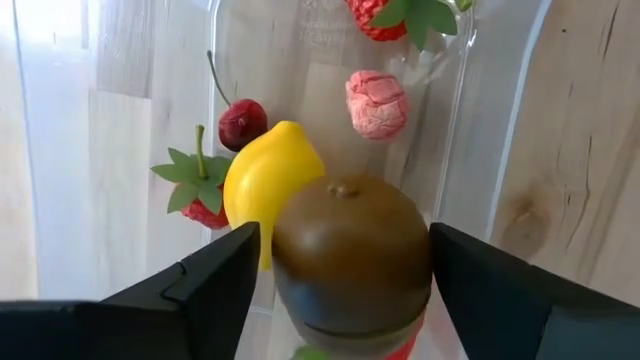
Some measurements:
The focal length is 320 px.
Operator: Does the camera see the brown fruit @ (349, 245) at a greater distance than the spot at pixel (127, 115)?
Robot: no
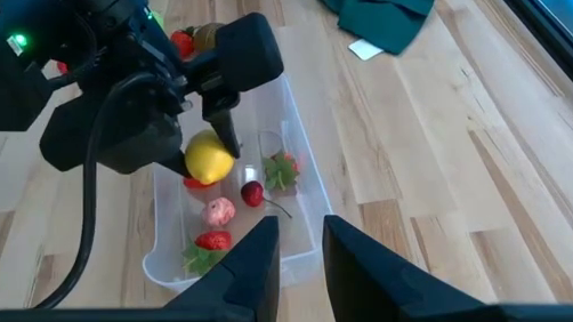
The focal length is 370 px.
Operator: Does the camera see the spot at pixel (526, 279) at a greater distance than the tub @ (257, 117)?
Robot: no
